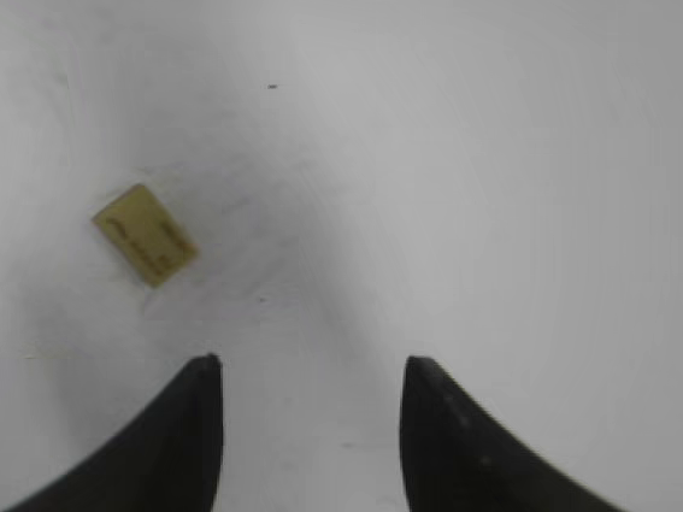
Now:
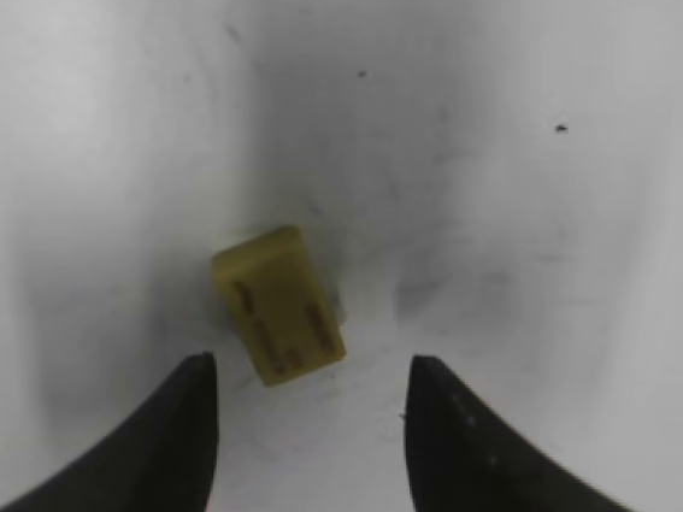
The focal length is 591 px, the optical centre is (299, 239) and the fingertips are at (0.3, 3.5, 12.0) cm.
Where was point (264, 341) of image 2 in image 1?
[140, 254]
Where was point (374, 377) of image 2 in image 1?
[224, 266]
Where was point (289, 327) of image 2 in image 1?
[154, 241]
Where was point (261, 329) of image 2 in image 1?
[136, 247]
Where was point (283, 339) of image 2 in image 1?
[153, 251]
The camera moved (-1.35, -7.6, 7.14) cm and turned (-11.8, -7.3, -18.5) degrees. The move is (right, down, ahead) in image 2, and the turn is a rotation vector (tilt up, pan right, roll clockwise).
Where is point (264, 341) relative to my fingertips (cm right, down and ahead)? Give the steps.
Same point in image 1: (140, 254)
Lens distortion: small
Corrected for the turn = (140, 254) rotated by (11.8, 7.3, 18.5) degrees = (238, 95)
Parallax in y = 95 - 341 = -246 px
Pixels from centre = 95 - 239 = -144 px
Depth = (focal length × move down - pixels from centre × move ahead) / parallax = (591 × (-7.6) - (-144) × 7.14) / (-246) = (-4491.6 - (-1028.16)) / (-246) = -3463.44 / (-246) = 14.1 cm
Right of the camera = (x - centre x) × depth / focal length = (264 - 299) × 14.1 / 591 = -0.8 cm
Down from the camera = (y - centre y) × depth / focal length = (341 - 239) × 14.1 / 591 = 2.4 cm
From the fingertips = (right, down, depth) - fingertips = (-0.8, 2.4, 14.1) - (0.3, 3.5, 12.0) = (-1.1, -1.1, 2.1) cm
Would the fingertips close on that exact spot? no
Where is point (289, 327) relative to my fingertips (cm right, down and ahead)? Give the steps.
Same point in image 1: (154, 241)
Lens distortion: small
Corrected for the turn = (154, 241) rotated by (11.8, 7.3, 18.5) degrees = (254, 86)
Parallax in y = 86 - 327 = -241 px
Pixels from centre = 86 - 239 = -153 px
Depth = (focal length × move down - pixels from centre × move ahead) / parallax = (591 × (-7.6) - (-153) × 7.14) / (-241) = (-4491.6 - (-1092.42)) / (-241) = -3399.18 / (-241) = 14.1 cm
Right of the camera = (x - centre x) × depth / focal length = (289 - 299) × 14.1 / 591 = -0.2 cm
Down from the camera = (y - centre y) × depth / focal length = (327 - 239) × 14.1 / 591 = 2.1 cm
From the fingertips = (right, down, depth) - fingertips = (-0.2, 2.1, 14.1) - (0.3, 3.5, 12.0) = (-0.5, -1.4, 2.1) cm
Would the fingertips close on that exact spot? no
